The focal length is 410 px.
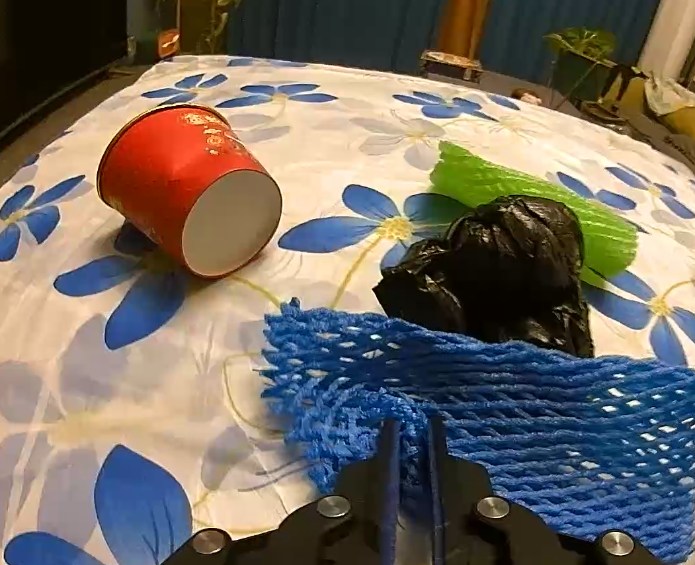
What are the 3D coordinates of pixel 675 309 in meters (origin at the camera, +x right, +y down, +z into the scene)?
(0.205, 0.011, 0.193)

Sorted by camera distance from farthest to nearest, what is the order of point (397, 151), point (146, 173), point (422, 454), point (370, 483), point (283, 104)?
point (283, 104)
point (397, 151)
point (146, 173)
point (422, 454)
point (370, 483)

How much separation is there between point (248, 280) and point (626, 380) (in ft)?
0.518

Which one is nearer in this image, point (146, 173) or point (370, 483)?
point (370, 483)

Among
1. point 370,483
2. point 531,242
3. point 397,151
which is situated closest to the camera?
point 370,483

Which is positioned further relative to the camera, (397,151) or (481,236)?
(397,151)

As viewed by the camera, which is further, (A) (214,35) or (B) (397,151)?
(A) (214,35)

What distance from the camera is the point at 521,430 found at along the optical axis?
10.8 cm

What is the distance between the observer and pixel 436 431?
0.101 meters

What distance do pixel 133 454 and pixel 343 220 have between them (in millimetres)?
155

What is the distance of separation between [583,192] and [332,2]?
3090 mm

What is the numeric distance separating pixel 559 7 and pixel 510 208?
336.5cm

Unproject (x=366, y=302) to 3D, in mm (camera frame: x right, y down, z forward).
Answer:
(8, 8, 176)

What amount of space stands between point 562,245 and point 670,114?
2.651 metres

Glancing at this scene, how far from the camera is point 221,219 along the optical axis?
16.1 cm

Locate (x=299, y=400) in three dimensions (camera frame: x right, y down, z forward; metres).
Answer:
(-0.015, 0.036, 0.121)

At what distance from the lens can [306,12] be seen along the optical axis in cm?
261.6

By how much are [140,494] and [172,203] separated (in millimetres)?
108

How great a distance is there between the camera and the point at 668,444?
9.4cm

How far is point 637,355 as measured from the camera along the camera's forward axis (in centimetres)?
16.3

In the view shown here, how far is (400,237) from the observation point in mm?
212

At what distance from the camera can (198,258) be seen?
0.163 metres

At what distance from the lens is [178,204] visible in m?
0.150
